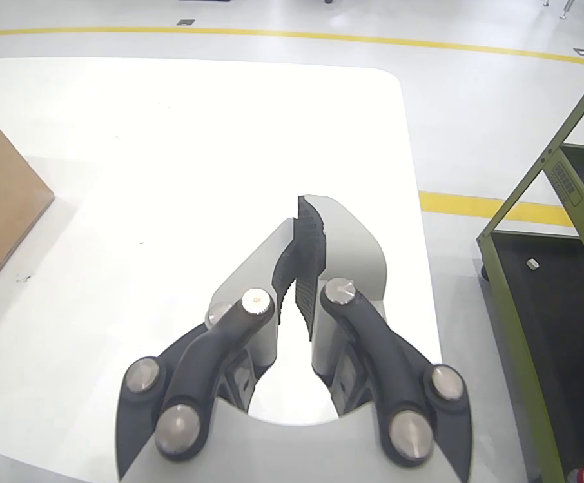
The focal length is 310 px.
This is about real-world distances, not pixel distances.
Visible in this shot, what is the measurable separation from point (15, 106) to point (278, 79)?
432 mm

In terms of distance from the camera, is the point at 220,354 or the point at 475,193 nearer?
the point at 220,354

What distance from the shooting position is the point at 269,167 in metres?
0.383

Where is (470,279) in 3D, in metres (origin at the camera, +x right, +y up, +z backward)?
(0.572, -0.127, -0.974)

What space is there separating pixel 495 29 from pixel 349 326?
295.7 cm

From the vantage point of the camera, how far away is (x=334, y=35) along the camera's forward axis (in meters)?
1.996

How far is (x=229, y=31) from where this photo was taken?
206.3 centimetres

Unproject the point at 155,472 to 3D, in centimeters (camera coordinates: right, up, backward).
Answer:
(-2.5, -4.1, -5.6)

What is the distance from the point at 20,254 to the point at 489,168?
4.964 ft

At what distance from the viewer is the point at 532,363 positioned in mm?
708

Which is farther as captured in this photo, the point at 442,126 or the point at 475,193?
the point at 442,126

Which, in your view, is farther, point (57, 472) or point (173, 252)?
point (173, 252)

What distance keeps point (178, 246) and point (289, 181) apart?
143mm

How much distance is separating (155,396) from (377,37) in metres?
2.454

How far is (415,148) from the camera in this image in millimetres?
1347

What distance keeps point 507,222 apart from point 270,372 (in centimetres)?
118.2

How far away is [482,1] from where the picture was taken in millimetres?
2381

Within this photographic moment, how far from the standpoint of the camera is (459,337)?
2.869 ft

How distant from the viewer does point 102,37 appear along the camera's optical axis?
2.067 m

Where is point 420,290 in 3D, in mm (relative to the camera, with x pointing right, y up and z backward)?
(118, -46, -285)

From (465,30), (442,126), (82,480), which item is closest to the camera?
(82,480)

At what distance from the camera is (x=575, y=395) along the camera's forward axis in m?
0.669

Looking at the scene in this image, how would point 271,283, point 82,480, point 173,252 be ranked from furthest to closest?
point 173,252 > point 82,480 > point 271,283
